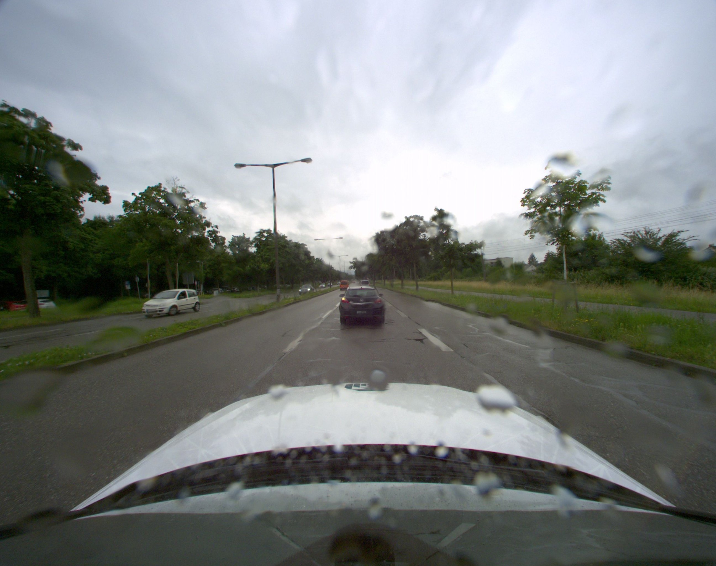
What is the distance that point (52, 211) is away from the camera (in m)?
14.7

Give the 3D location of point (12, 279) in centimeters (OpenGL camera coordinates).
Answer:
(-3914, 17, -2988)

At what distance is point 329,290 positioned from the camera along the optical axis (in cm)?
4506

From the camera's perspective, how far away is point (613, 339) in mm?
5948

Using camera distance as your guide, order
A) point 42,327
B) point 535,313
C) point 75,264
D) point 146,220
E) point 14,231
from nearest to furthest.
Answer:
point 535,313
point 42,327
point 14,231
point 146,220
point 75,264

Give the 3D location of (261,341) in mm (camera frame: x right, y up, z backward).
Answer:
(-2785, -1627, -7337)

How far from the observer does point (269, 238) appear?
2413 inches

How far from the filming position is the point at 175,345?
688cm

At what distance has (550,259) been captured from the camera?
30039 millimetres

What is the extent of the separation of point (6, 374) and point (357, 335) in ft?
22.3

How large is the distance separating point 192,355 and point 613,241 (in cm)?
3120

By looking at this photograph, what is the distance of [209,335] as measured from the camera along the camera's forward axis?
321 inches

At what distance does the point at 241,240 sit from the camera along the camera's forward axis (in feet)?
199

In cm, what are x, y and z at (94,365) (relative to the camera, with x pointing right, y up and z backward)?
(-521, -161, -520)

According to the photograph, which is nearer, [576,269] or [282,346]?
[282,346]

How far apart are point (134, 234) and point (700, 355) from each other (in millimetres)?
34316

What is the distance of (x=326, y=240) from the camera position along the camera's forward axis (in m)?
52.8

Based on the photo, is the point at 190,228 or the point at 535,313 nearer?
the point at 535,313

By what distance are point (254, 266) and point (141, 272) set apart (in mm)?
18113

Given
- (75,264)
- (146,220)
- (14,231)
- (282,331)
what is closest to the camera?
(282,331)

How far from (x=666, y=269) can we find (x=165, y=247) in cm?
4128

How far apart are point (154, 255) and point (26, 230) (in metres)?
8.29

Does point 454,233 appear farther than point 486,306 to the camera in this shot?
Yes
